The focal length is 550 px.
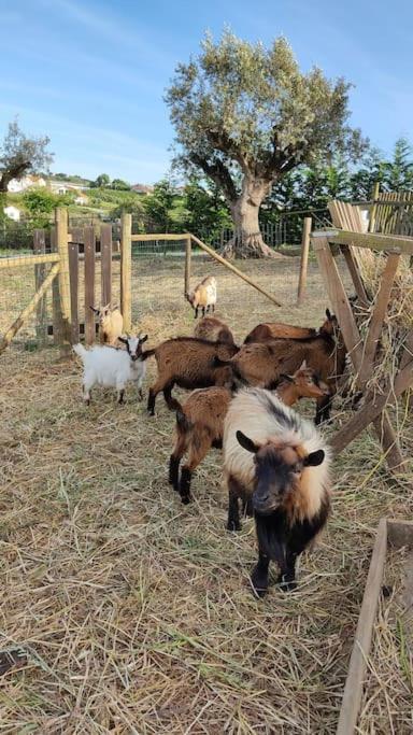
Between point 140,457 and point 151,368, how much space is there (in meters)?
2.73

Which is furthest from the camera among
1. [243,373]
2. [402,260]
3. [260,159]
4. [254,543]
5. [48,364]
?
[260,159]

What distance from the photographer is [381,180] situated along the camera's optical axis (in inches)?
900

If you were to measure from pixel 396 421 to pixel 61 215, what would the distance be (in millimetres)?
4964

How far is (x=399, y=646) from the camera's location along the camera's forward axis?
2707mm

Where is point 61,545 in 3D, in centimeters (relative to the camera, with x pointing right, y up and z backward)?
(-93, -114, -352)

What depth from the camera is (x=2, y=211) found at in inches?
1126

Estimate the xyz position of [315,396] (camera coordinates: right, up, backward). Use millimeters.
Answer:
(959, -255, -4816)

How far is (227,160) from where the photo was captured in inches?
874

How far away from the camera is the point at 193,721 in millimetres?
2334

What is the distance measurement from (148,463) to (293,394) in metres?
1.37

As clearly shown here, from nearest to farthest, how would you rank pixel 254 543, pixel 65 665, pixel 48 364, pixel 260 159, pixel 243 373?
pixel 65 665, pixel 254 543, pixel 243 373, pixel 48 364, pixel 260 159

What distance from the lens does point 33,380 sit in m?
6.72

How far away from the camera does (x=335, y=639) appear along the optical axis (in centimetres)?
276

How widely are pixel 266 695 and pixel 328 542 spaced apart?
1.25 m

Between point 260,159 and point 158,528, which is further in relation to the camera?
point 260,159

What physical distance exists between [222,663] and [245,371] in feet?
10.2

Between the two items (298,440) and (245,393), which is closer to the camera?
(298,440)

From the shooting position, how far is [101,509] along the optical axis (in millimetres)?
3908

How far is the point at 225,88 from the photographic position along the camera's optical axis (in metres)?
20.1

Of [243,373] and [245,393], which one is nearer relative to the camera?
[245,393]

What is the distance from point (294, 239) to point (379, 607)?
74.2 ft

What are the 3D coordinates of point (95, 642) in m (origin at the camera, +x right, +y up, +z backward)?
(-0.55, -1.37, -2.73)
